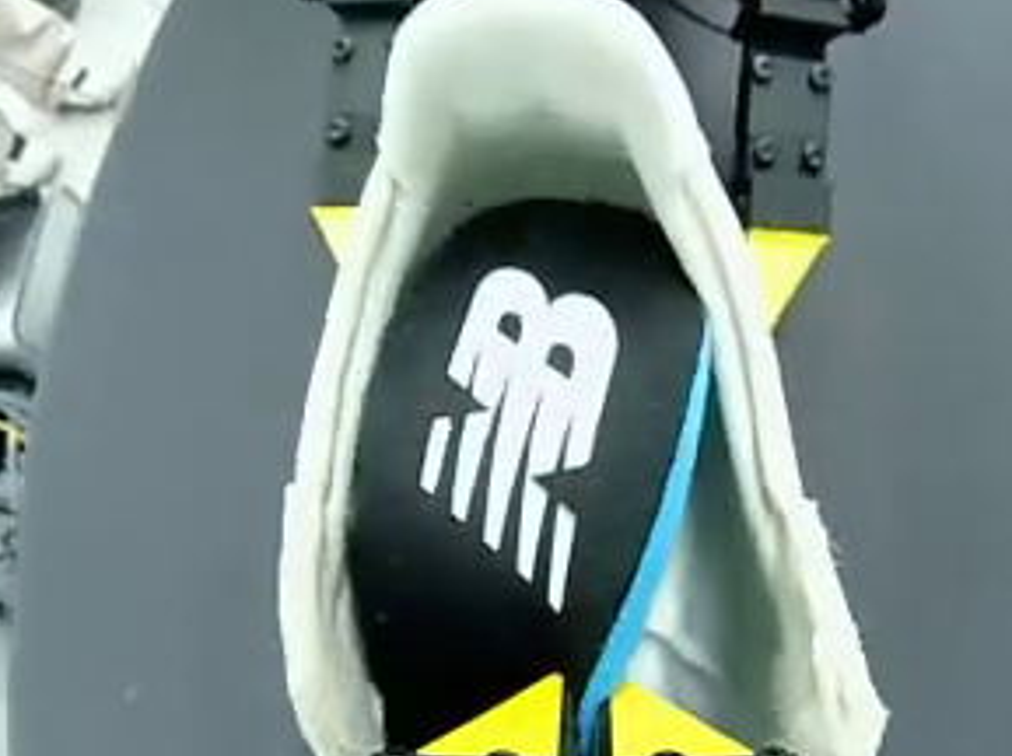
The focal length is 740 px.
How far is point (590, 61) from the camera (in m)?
0.104
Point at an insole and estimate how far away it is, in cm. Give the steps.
Position in the image: (534, 411)
Edge pixels: (355, 456), (685, 500)
Apparent size = √((685 − 355)² + (500 − 456)²) = 333 px
Physical size ≈ 5.4 cm
Depth = focal length × physical size / apparent size = 740 × 5.4 / 333 = 12.0 cm
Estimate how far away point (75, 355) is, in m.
0.210
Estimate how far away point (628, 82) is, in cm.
10.6
